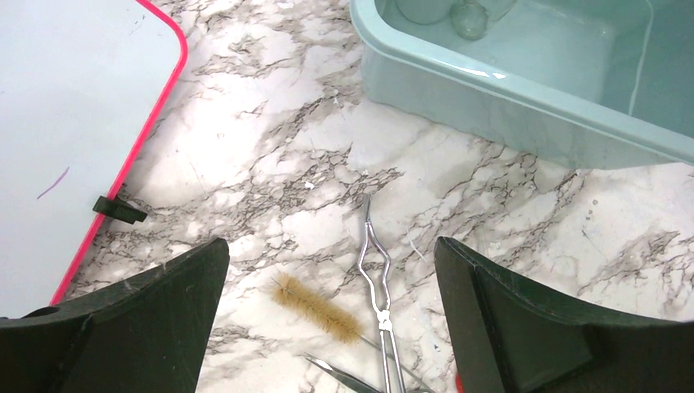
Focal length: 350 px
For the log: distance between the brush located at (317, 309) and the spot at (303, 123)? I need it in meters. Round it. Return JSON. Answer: {"estimate_m": 0.17}
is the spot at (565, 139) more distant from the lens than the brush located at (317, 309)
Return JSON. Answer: {"estimate": false}
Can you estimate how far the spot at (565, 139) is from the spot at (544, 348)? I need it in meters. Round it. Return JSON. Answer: {"estimate_m": 0.25}
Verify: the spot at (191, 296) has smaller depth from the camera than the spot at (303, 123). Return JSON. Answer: {"estimate": true}
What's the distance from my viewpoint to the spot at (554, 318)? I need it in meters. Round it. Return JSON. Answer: {"estimate_m": 0.07}
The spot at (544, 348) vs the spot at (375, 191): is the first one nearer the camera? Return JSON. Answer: {"estimate": true}
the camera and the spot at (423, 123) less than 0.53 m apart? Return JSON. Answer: {"estimate": true}
